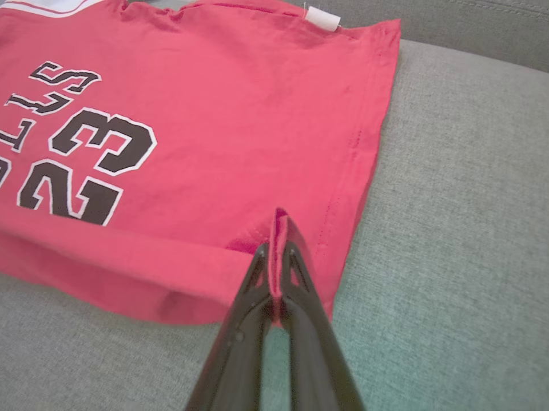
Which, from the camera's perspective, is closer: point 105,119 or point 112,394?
point 112,394

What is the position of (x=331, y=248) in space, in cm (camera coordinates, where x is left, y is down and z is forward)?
(-2.9, 2.2, 14.3)

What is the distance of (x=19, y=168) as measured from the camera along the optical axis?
0.193m

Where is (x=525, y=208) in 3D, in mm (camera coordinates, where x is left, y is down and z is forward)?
(-136, 1, 150)

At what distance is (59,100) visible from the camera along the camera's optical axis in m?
0.219

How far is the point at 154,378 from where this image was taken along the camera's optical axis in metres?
0.135

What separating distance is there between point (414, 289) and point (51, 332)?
20.0cm

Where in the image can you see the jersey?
[79,269]

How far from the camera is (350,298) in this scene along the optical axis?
0.138 meters

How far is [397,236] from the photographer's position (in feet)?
0.488

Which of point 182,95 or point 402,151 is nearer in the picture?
point 402,151

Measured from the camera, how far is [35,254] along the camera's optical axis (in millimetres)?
157

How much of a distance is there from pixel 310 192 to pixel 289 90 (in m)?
0.083

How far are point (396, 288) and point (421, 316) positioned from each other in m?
0.017

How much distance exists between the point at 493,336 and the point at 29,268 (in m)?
0.251

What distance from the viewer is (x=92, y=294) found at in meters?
0.151

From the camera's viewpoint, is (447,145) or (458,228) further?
(447,145)

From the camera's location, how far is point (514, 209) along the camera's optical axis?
0.149m
